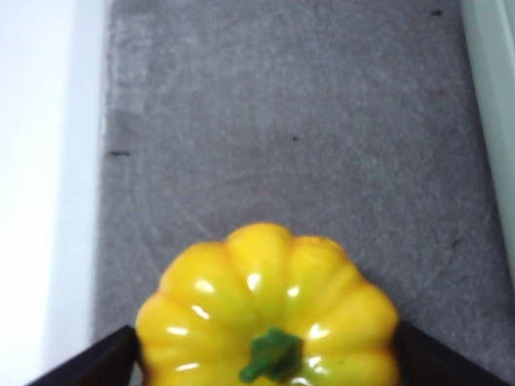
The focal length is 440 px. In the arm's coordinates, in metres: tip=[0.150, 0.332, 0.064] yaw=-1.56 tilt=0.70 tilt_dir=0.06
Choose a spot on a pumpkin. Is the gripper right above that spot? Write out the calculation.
Pumpkin: at (269, 383)
Where the gripper would land: (268, 339)
Error right in the image ≈ 0.001 m
Error up in the image ≈ -0.012 m
Image right, in the arm's axes = (cos(yaw), sin(yaw)) = (cos(-1.56), sin(-1.56)) = (0.011, -1.000)
Image up, in the arm's axes = (-sin(yaw), cos(yaw)) = (1.000, 0.011)
Move = error right * image right + error up * image up = 0.001 * (0.011, -1.000) + (-0.012) * (1.000, 0.011) = (-0.012, -0.001) m
New position = tip + move = (0.150, 0.332) + (-0.012, -0.001) = (0.138, 0.331) m
Distance to move = sqrt((-0.012)^2 + (-0.001)^2) = 0.012 m
Lined up (within 0.02 m)? 0.012 < 0.02, so yes
